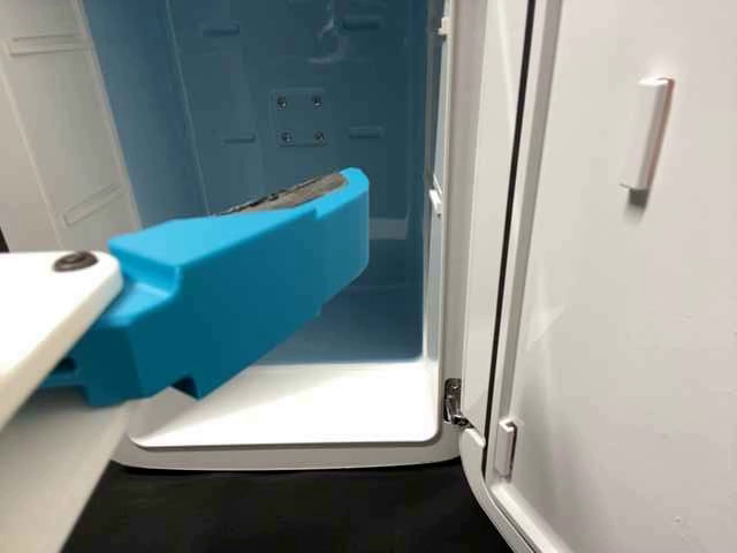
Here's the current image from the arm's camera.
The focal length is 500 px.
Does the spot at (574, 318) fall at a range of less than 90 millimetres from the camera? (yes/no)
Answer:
no
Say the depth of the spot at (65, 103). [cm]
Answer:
27.8 centimetres
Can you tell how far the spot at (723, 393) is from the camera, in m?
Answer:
0.157 metres
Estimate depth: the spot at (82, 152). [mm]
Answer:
292 millimetres
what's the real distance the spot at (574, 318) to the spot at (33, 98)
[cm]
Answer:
28.0 centimetres
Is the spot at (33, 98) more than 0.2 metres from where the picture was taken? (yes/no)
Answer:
yes
